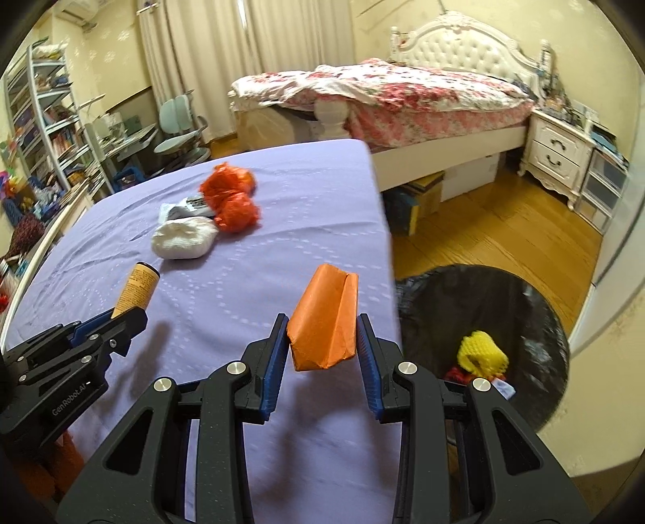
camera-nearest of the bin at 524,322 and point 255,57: the bin at 524,322
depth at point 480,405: 5.4 cm
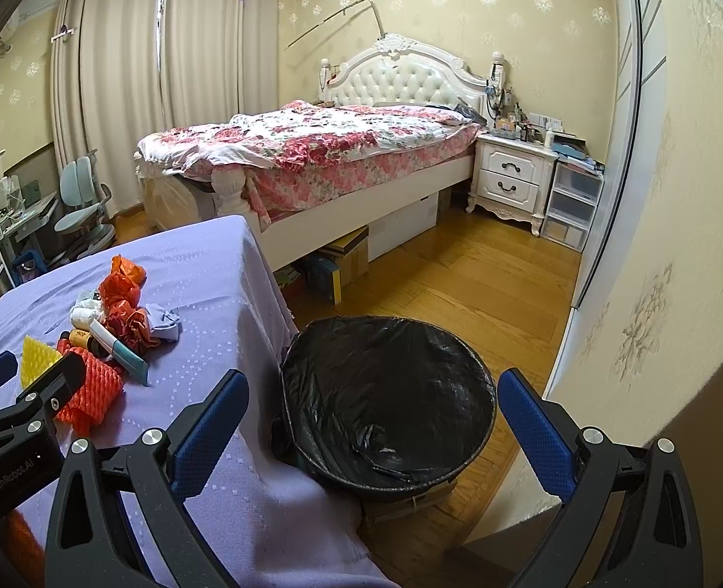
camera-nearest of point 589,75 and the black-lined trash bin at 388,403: the black-lined trash bin at 388,403
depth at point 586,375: 38.4 cm
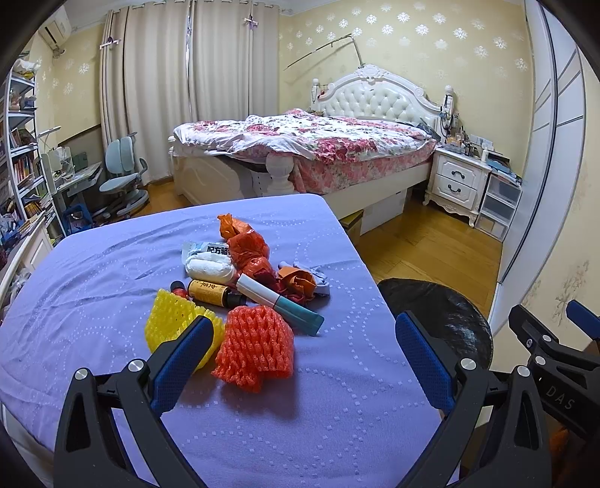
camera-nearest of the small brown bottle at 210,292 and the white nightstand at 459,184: the small brown bottle
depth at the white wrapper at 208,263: 26.0 cm
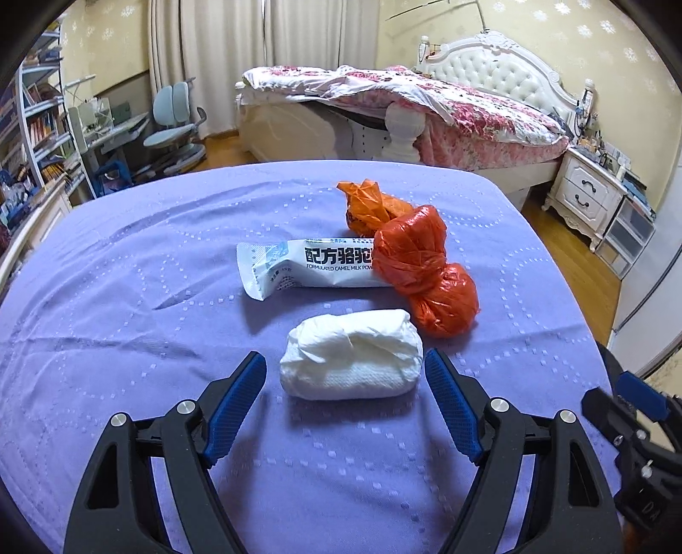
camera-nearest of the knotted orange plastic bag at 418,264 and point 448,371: point 448,371
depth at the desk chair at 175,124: 156.4 cm
